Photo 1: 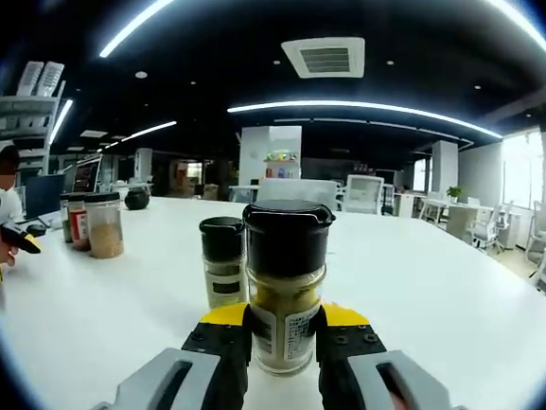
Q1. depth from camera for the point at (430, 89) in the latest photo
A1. About 78 in

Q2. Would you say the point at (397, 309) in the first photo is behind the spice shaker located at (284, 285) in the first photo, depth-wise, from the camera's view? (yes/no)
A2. Yes

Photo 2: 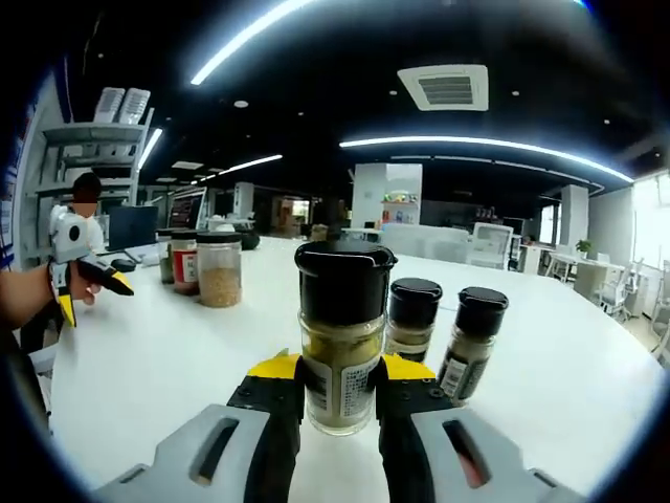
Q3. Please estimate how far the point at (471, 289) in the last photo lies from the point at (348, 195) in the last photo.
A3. About 223 in

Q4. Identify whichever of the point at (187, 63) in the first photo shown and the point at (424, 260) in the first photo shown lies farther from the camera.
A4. The point at (187, 63) in the first photo shown

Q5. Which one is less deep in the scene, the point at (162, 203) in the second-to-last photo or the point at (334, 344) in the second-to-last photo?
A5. The point at (334, 344) in the second-to-last photo

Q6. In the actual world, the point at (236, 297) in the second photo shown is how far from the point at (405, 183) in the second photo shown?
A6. About 162 in

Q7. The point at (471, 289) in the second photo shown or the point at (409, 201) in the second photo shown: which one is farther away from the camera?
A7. The point at (409, 201) in the second photo shown

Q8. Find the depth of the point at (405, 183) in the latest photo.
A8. About 155 in

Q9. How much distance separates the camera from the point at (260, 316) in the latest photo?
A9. About 13 in

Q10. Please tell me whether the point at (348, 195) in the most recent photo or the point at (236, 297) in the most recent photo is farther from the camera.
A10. The point at (348, 195) in the most recent photo

